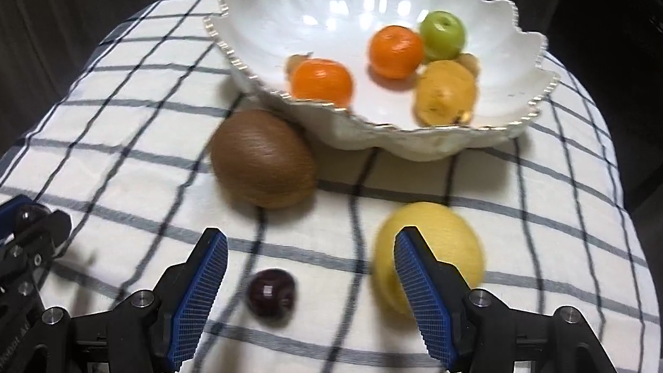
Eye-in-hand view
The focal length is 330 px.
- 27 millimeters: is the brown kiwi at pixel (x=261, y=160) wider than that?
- Yes.
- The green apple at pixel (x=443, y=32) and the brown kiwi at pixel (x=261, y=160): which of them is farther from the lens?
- The green apple is farther.
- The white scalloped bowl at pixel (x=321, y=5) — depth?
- Around 332 millimeters.
